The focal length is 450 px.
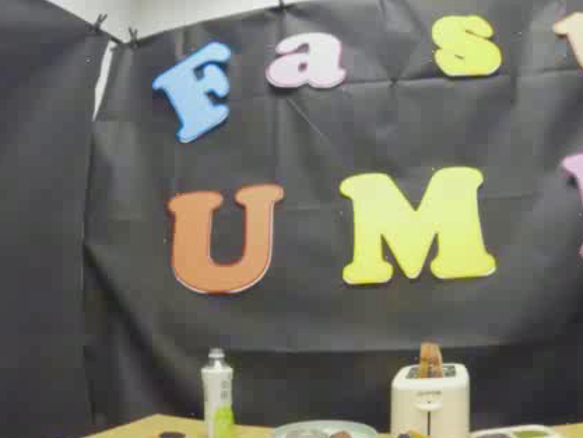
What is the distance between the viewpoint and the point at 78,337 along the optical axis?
3.374 feet

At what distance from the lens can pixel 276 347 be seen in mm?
982

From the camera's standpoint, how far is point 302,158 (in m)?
1.145

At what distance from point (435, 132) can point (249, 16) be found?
0.765 meters

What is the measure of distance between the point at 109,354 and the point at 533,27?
155.2 cm

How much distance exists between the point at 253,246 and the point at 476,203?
1.773ft

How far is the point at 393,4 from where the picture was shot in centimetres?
119.8

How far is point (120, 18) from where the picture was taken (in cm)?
164.1

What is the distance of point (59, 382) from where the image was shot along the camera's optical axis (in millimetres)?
933

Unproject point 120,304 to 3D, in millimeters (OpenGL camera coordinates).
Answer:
(-435, -242, -1073)

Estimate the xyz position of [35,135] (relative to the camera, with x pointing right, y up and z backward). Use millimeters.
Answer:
(-665, 272, -1033)

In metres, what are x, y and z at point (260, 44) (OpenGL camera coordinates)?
(-0.091, 0.630, -1.309)

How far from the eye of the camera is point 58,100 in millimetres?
1116

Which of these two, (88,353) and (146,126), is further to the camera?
(146,126)

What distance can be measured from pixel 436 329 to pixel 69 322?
0.883 meters

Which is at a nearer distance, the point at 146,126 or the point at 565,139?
the point at 565,139

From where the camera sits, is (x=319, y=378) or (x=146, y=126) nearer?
(x=319, y=378)

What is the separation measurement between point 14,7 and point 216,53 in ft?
2.185

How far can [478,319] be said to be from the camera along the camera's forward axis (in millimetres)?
875

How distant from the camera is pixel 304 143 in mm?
1158

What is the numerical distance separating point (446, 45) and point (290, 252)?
770 millimetres
